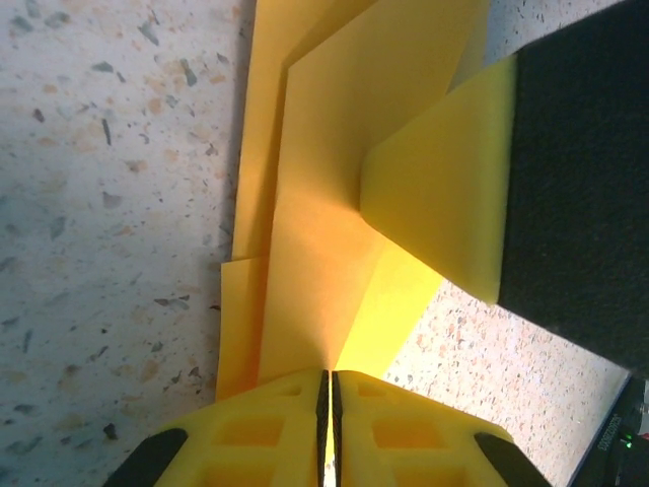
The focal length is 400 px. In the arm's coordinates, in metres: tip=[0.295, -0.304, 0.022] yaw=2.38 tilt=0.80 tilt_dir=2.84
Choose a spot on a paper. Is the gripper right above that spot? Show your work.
Paper: pixel (325, 203)
Spot straight below the gripper: (299, 370)
Error right in the image ≈ 0.002 m
Error up in the image ≈ 0.042 m
Image right, in the arm's axes = (cos(yaw), sin(yaw)) = (cos(2.38), sin(2.38)) = (-0.724, 0.690)
Image up, in the arm's axes = (-sin(yaw), cos(yaw)) = (-0.690, -0.724)
Move = error right · image right + error up · image up = 0.002 · (-0.724, 0.690) + 0.042 · (-0.690, -0.724) = (-0.030, -0.029) m
Target = tip + move = (0.295, -0.304) + (-0.030, -0.029) = (0.265, -0.333) m
Distance to move = √((-0.030)² + (-0.029)²) = 0.042 m
Lined up (within 0.02 m)? 0.042 ≥ 0.02, so no
